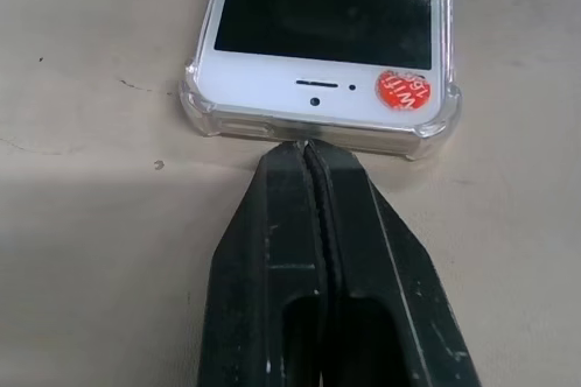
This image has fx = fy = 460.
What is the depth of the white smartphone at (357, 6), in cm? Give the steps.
Real size: about 5.9 cm
Edge pixels: (209, 6), (449, 6)
Size in pixels = 449 - 209 = 240 px
Distance from the camera = focal length * real size / size in pixels = 460 * 5.9 / 240 = 11.3 cm
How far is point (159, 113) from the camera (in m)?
0.107
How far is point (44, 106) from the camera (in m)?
0.109
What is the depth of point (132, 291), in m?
0.086
